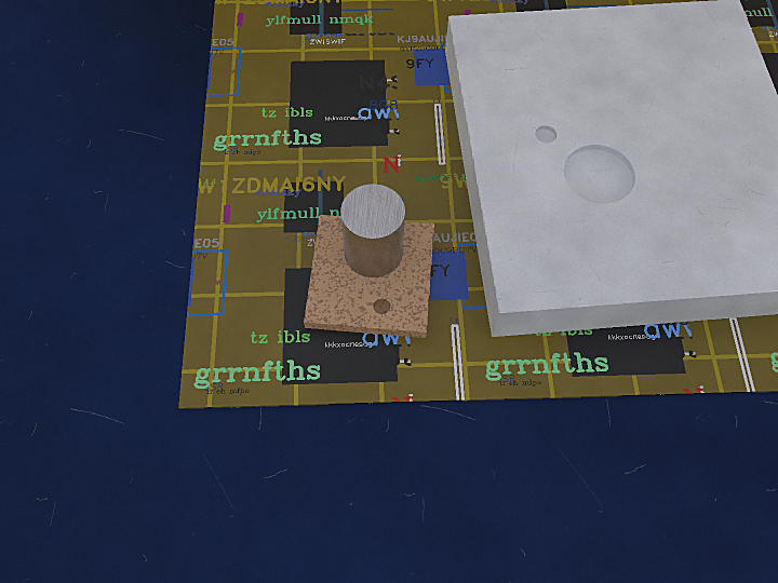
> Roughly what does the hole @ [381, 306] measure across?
10 mm
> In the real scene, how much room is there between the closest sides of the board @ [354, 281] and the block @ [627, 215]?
25 mm
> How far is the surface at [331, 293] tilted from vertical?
90°
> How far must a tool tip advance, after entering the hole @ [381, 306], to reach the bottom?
5 mm
